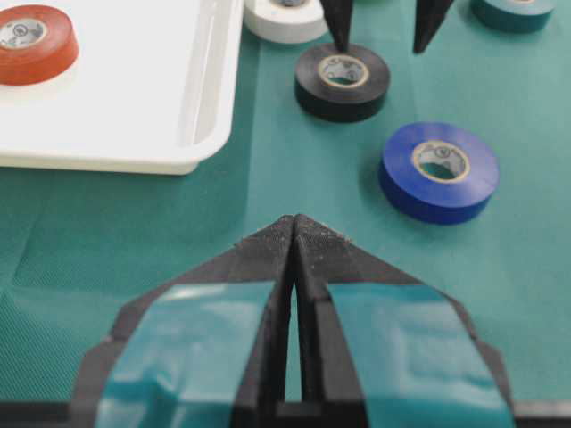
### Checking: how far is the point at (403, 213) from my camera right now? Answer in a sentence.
It's 321 millimeters away.

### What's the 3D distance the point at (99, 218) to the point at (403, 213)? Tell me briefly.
Roughly 168 millimeters.

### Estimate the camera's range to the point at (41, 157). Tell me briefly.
Roughly 297 millimeters from the viewpoint.

